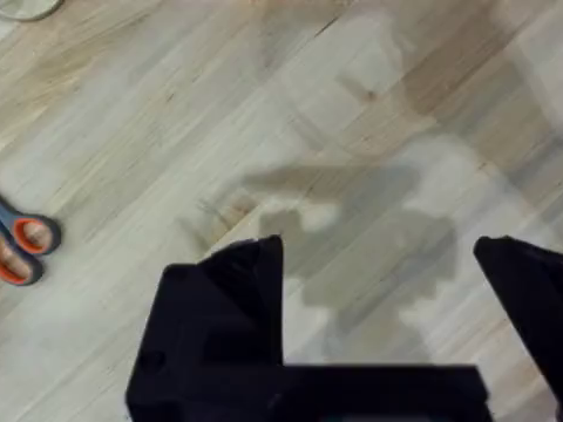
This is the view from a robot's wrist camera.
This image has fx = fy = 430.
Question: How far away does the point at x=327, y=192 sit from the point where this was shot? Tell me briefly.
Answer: About 43.7cm from the camera.

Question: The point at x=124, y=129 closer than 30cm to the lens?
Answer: no

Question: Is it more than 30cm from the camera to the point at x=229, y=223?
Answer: yes

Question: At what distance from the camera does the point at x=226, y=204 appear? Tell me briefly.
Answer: Approximately 44.4cm.

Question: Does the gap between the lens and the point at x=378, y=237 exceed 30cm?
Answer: yes

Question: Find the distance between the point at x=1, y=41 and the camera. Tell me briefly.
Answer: Roughly 46.3cm.

